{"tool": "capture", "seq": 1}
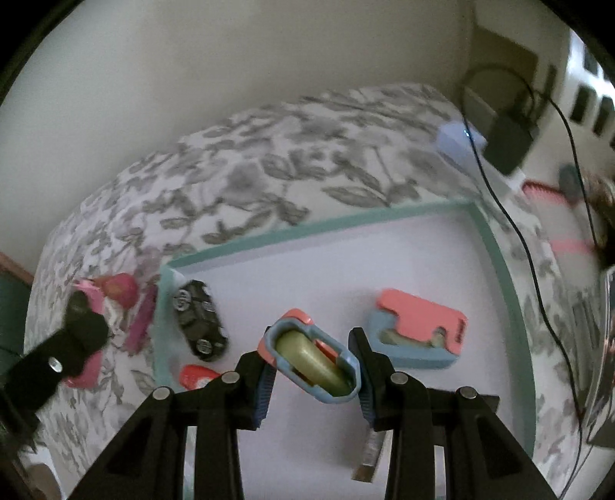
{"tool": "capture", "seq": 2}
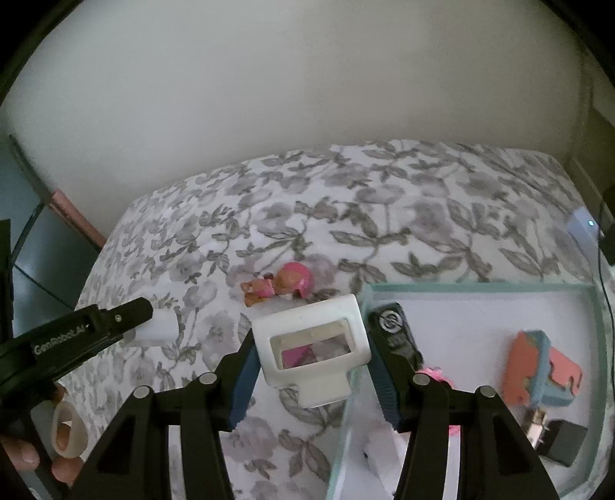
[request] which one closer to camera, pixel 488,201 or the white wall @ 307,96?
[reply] pixel 488,201
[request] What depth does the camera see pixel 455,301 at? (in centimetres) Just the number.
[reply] 19.8
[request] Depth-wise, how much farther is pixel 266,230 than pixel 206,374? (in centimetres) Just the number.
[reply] 25.0
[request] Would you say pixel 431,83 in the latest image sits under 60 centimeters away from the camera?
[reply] yes
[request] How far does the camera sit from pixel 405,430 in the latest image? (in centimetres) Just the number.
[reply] 6.2
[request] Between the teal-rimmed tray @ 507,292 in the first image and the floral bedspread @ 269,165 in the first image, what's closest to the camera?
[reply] teal-rimmed tray
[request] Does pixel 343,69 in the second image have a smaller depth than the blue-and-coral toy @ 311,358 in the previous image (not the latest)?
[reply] no
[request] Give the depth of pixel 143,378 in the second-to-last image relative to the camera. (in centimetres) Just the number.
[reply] 18.3
